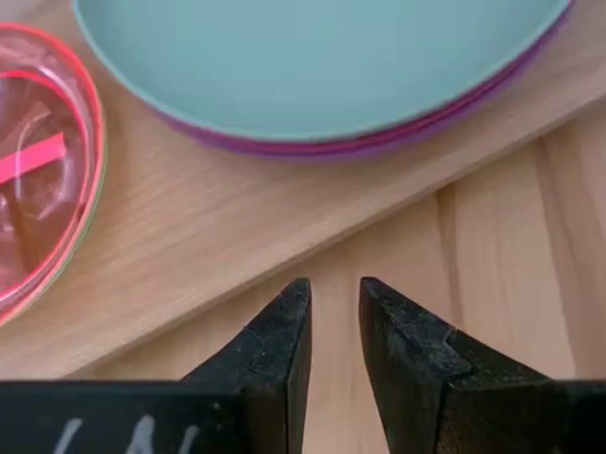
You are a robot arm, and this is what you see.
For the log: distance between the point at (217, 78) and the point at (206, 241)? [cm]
It comes to 6.7 centimetres.
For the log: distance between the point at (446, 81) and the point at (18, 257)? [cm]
It comes to 19.6 centimetres.
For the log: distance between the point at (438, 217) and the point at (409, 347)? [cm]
It comes to 14.2 centimetres.
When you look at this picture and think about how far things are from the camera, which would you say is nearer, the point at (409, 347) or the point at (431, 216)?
Pretty sure it's the point at (409, 347).
